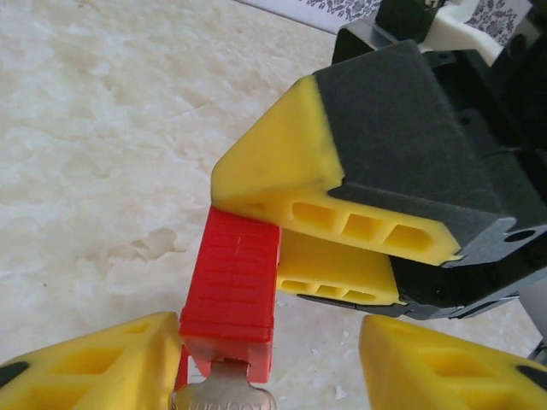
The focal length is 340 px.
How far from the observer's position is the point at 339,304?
13.3cm

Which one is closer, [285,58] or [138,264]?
[138,264]

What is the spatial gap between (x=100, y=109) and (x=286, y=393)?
1.034 ft

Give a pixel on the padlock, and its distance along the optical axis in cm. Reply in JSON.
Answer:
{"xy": [231, 286], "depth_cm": 7.6}

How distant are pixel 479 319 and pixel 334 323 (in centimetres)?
28.5

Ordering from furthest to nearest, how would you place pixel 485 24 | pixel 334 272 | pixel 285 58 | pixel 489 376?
pixel 485 24 > pixel 285 58 > pixel 334 272 > pixel 489 376

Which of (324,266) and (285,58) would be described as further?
(285,58)

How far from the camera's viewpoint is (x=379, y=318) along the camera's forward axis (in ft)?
0.282

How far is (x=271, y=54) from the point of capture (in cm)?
55.5

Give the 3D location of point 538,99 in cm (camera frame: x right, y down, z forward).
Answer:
(6.7, -2.7, 8.2)

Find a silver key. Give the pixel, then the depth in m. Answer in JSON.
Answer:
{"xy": [226, 395], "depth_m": 0.078}

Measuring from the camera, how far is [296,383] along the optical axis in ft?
0.963

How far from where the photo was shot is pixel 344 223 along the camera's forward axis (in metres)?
0.081

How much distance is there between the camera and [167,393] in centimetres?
8.1

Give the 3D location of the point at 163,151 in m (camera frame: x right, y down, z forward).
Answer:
(-0.106, -0.057, 0.343)

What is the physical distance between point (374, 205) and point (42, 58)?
376mm

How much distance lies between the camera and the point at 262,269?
80mm

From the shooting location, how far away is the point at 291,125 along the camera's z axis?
0.082 metres

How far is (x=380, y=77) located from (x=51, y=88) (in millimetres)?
333
